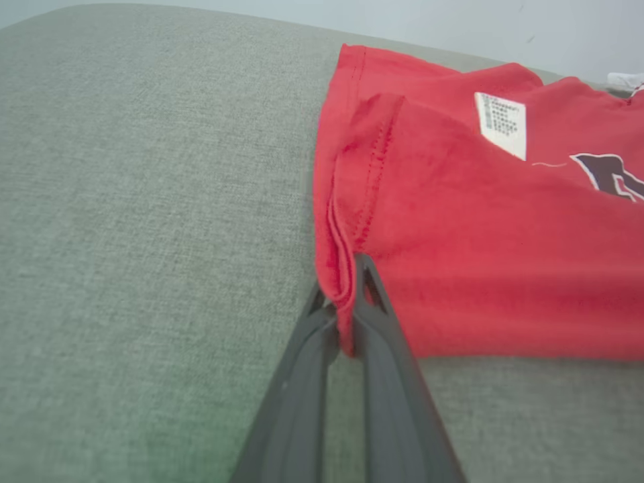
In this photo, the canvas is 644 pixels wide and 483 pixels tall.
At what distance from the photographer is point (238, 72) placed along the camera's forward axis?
0.715 ft

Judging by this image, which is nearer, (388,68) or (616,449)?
(616,449)

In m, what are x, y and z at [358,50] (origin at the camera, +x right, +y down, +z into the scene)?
(0.028, -0.144, 0.247)

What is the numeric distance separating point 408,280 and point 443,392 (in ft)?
0.126

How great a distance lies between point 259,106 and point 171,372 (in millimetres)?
148

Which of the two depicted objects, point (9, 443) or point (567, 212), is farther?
point (567, 212)

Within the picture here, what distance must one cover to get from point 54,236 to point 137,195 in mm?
34

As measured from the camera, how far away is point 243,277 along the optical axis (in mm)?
121

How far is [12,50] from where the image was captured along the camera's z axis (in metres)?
0.235

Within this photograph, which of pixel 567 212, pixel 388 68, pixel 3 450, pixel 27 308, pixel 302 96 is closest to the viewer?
pixel 3 450

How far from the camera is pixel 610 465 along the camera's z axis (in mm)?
90

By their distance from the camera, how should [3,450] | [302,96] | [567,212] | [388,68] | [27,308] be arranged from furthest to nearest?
[388,68], [302,96], [567,212], [27,308], [3,450]

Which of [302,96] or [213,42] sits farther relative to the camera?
[213,42]

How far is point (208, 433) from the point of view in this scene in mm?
93

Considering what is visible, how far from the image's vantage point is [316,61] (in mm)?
242

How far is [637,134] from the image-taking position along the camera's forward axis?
20.6cm

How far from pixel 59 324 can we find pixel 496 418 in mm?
147

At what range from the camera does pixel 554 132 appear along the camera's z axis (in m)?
0.201

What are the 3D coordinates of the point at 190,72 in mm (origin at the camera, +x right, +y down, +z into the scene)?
(-83, -108, 214)

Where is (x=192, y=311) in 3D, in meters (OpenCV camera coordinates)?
(-0.044, 0.024, 0.113)

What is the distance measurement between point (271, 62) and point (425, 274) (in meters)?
0.196

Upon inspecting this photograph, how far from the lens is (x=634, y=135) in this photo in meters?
0.205

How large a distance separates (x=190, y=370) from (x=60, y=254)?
0.070 meters
